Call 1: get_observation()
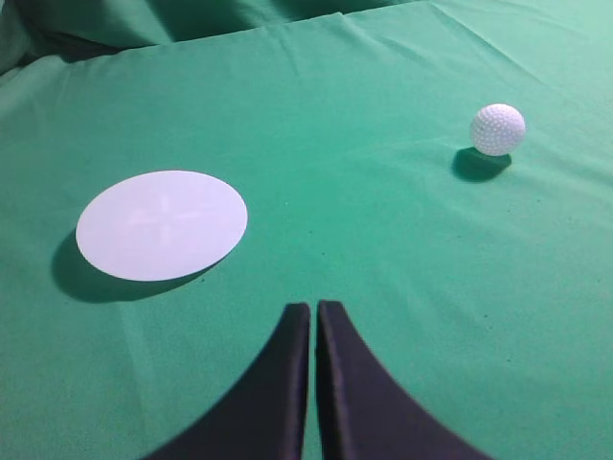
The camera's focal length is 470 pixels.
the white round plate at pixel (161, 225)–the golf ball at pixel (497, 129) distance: 0.257 m
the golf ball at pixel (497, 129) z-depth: 0.352 m
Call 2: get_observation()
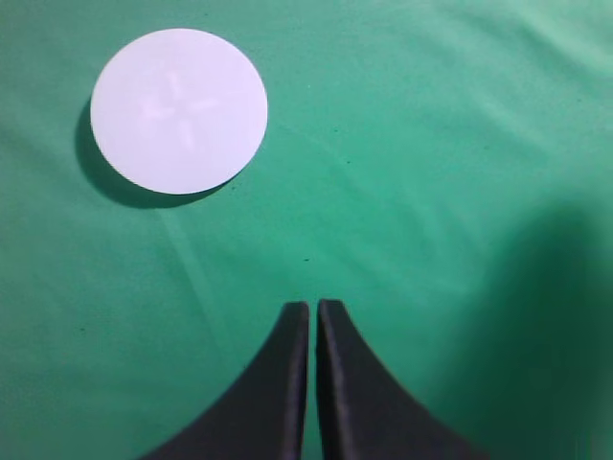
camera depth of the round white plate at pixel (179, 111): 0.326 m
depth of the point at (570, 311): 0.291 m
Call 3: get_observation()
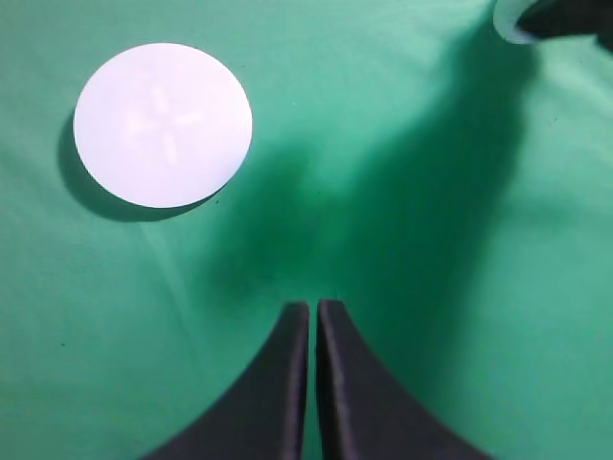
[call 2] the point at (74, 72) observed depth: 0.345 m
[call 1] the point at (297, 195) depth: 0.364 m
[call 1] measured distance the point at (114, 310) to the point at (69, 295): 0.037 m
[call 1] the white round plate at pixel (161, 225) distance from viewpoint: 0.340 m
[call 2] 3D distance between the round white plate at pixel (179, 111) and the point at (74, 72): 0.089 m
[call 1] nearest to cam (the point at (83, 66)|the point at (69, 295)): the point at (69, 295)
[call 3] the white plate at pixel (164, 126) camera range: 0.327 m
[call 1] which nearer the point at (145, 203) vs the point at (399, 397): the point at (399, 397)
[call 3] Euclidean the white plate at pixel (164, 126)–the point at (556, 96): 0.269 m
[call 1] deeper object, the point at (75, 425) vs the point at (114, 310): the point at (114, 310)
